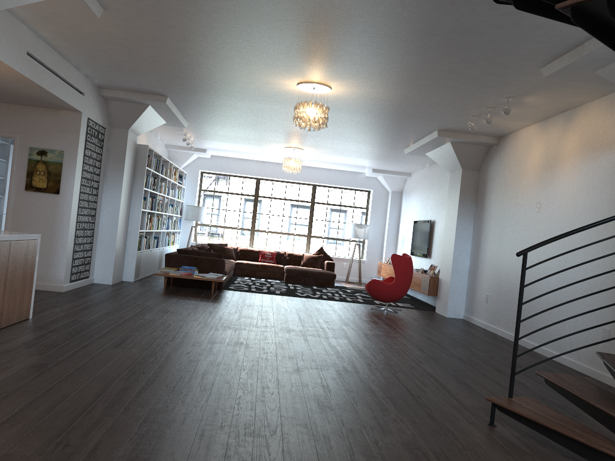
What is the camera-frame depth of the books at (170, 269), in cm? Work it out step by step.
Edge pixels: (160, 269), (178, 269)
Real size across the view ≈ 31.6 cm
Size in the image = 178 − 160 = 18 px
Focal length ≈ 530 px
Distance from the camera = focal length × real size / size in the image = 530 × 31.6 / 18 = 930.4 cm
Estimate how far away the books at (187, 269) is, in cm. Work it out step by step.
Edge pixels: (178, 269), (198, 271)
Real size across the view ≈ 34.3 cm
Size in the image = √((198 − 178)² + (271 − 269)²) = 20 px
Distance from the camera = focal length × real size / size in the image = 530 × 34.3 / 20 = 909.0 cm
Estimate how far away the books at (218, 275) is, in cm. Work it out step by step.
Edge pixels: (209, 273), (226, 275)
Real size across the view ≈ 29.9 cm
Size in the image = √((226 − 209)² + (275 − 273)²) = 17 px
Distance from the camera = focal length × real size / size in the image = 530 × 29.9 / 17 = 932.2 cm
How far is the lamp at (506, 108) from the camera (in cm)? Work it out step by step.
Edge pixels: (508, 97), (506, 115)
Real size across the view ≈ 21.4 cm
Size in the image = √((508 − 506)² + (115 − 97)²) = 18 px
Distance from the camera = focal length × real size / size in the image = 530 × 21.4 / 18 = 630.1 cm
